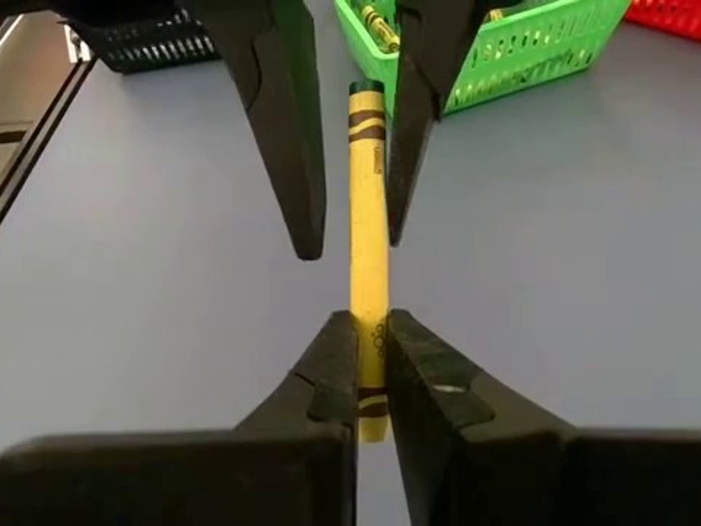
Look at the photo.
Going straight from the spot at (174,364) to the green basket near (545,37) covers 25.1 cm.
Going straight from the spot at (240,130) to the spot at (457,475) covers 28.3 cm.
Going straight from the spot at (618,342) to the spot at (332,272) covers 12.5 cm.
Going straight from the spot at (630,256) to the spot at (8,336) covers 30.5 cm.
